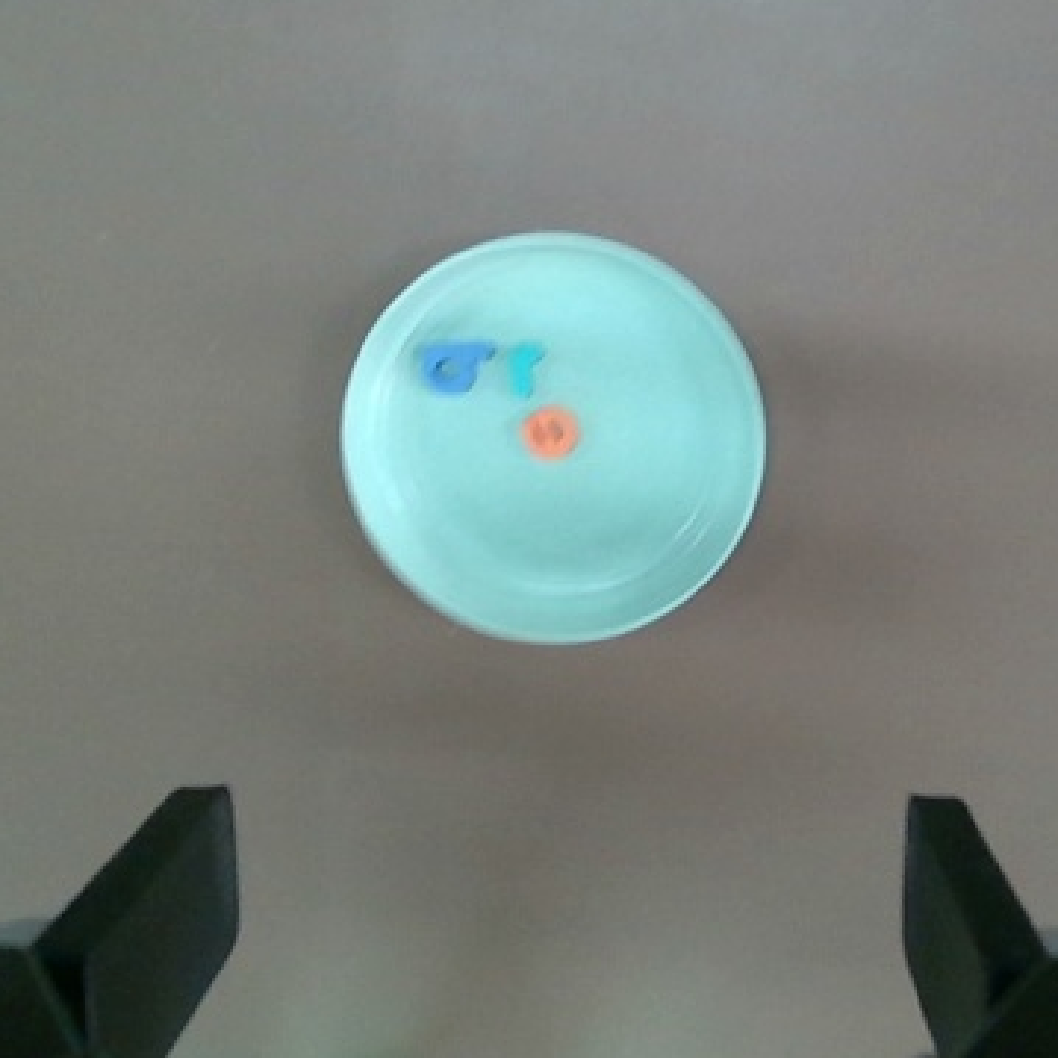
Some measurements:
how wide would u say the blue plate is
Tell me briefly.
That'd be about 19.9 centimetres.
